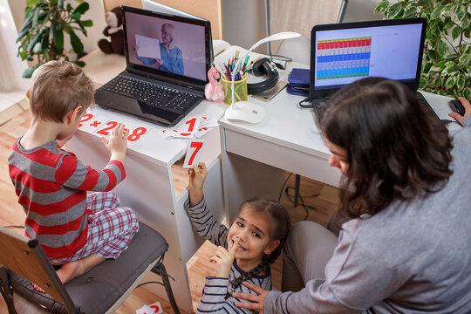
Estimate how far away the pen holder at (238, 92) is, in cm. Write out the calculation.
Edges: (247, 75), (225, 103)
Actual size across the view ≈ 13.0 cm
Size in the image = √((247 − 225)² + (103 − 75)²) = 36 px
Focal length ≈ 420 px
Distance = focal length × actual size ÷ size in the image = 420 × 13.0 ÷ 36 = 151.7 cm
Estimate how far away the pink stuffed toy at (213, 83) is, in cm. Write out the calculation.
Edges: (214, 67), (214, 102)
Actual size across the view ≈ 12.6 cm
Size in the image = 102 − 67 = 35 px
Distance = focal length × actual size ÷ size in the image = 420 × 12.6 ÷ 35 = 151.2 cm
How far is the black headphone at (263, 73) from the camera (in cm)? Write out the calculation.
Edges: (262, 57), (262, 92)
Actual size across the view ≈ 13.4 cm
Size in the image = 92 − 57 = 35 px
Distance = focal length × actual size ÷ size in the image = 420 × 13.4 ÷ 35 = 160.8 cm
